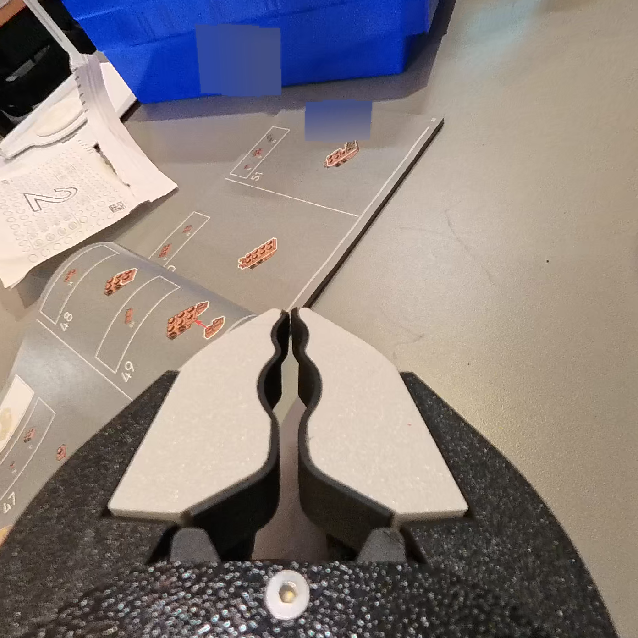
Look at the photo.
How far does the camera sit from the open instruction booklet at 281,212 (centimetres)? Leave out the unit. 24.0
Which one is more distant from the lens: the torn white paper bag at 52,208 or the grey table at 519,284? torn white paper bag
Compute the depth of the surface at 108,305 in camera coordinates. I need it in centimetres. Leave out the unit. 18.1
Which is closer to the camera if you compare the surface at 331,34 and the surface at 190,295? surface at 190,295
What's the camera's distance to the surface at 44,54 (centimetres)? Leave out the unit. 148.4
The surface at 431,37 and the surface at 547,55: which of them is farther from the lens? surface at 431,37
